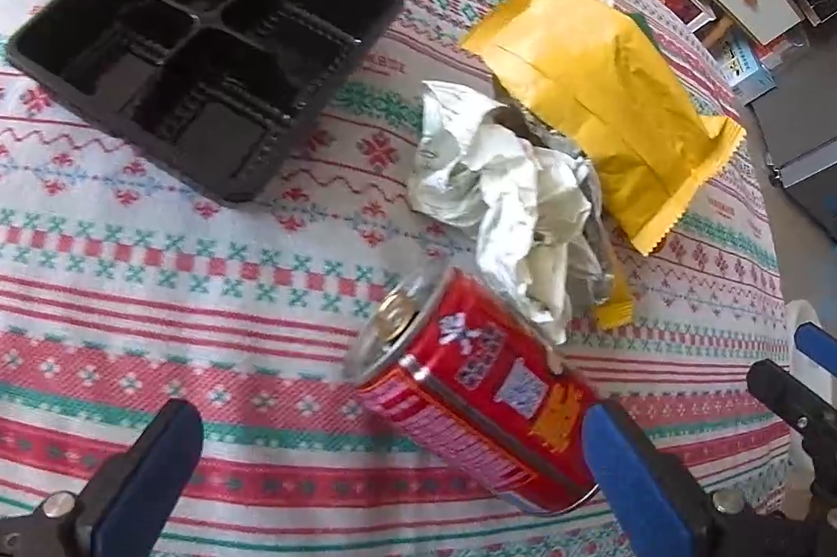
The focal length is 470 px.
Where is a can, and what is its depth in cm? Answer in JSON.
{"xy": [447, 363], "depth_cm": 11.9}
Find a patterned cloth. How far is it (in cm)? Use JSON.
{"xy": [11, 287], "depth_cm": 11.9}
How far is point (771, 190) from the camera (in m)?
1.067
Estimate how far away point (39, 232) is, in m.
0.128
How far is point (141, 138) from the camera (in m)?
0.117
